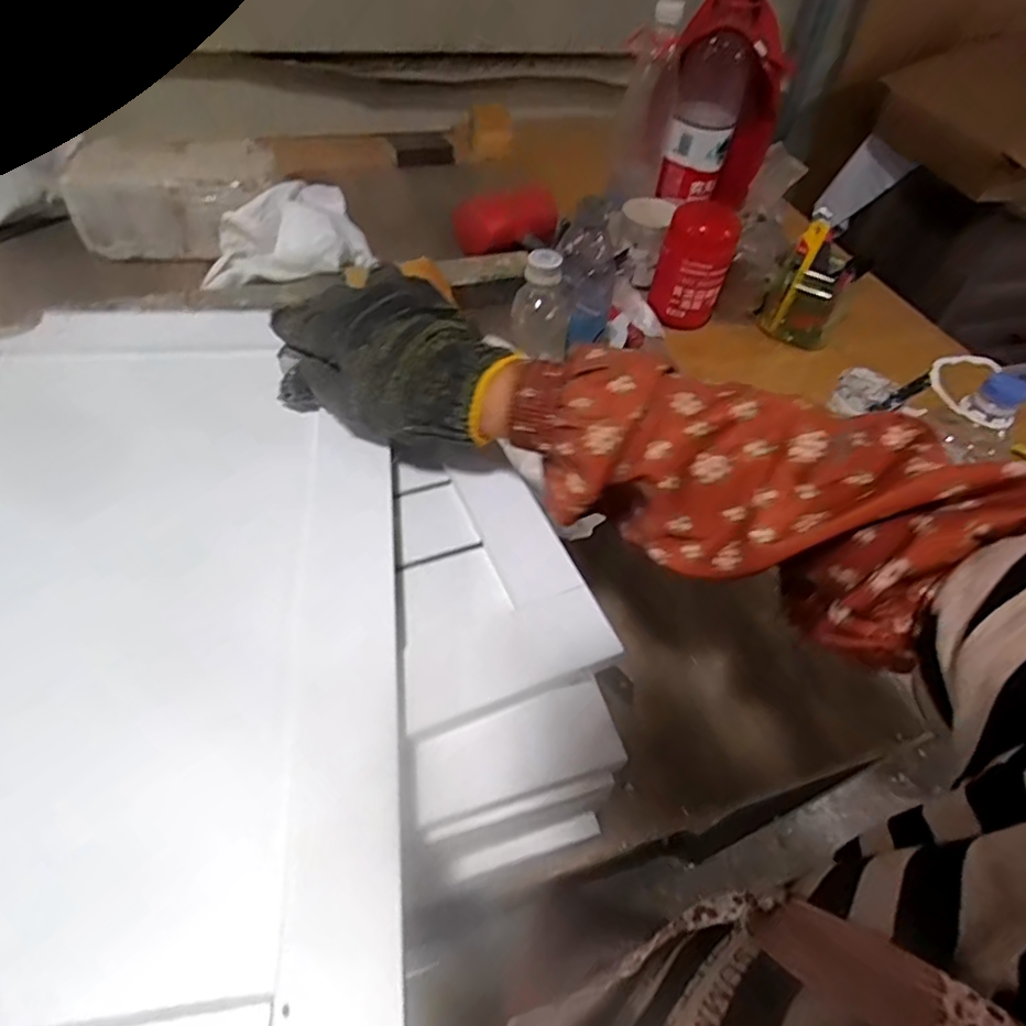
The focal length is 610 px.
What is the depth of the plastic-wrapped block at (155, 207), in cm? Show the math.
Endpoints: (60, 177), (278, 178)
Physical size ~ 27.5 cm
Size in pixels = sqrt((278 - 60)**2 + (178 - 177)**2) = 218 px
Depth = focal length * physical size / size in pixels = 610 * 27.5 / 218 = 76.9 cm
